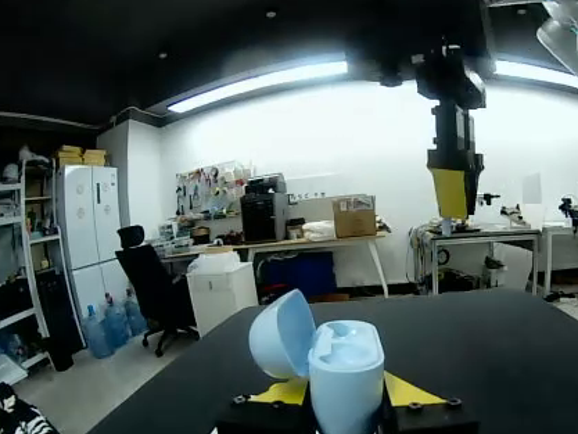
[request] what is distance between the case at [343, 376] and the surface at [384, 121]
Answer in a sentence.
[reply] As the crow flies, the case at [343, 376] to the surface at [384, 121] is 3.18 meters.
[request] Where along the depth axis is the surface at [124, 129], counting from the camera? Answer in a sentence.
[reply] The surface at [124, 129] lies at roughly 3.32 meters from the camera.
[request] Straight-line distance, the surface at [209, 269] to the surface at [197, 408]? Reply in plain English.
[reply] Straight-line distance, the surface at [209, 269] to the surface at [197, 408]: 2.00 meters.
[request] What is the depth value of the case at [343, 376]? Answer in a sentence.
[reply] The case at [343, 376] appears at a camera distance of 0.08 meters.
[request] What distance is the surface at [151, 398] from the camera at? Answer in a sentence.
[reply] Along the camera's viewing axis, the surface at [151, 398] is 0.31 meters out.
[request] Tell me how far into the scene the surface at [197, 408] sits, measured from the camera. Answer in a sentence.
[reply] The surface at [197, 408] lies at roughly 0.28 meters from the camera.
